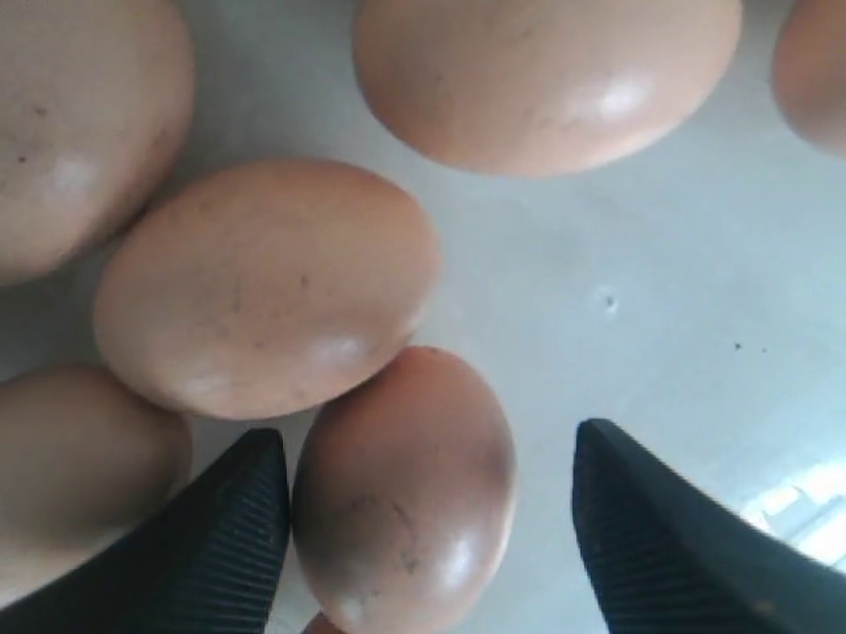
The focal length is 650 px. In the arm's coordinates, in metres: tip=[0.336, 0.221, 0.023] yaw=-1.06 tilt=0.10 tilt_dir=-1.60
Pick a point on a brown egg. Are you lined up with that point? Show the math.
Brown egg: at (403, 488)
Going straight down, the gripper lands at: (429, 474)
Offset right in the picture ~ -0.005 m
Offset up in the picture ~ 0.009 m (as if seen from straight overhead; perspective puts the point's pixel below the landing spot)
Picture right, in the arm's axes = (cos(yaw), sin(yaw)) = (cos(-1.06), sin(-1.06)) = (0.489, -0.872)
Picture up, in the arm's axes = (-sin(yaw), cos(yaw)) = (0.872, 0.489)
Move = offset right * picture right + offset up * picture up = -0.005 * (0.489, -0.872) + 0.009 * (0.872, 0.489) = (0.005, 0.009) m
Goal = tip + move = (0.336, 0.221) + (0.005, 0.009) = (0.341, 0.230) m
Length of the move = sqrt(0.005**2 + 0.009**2) = 0.010 m
Lined up (within 0.02 m)? 0.010 < 0.02, so yes
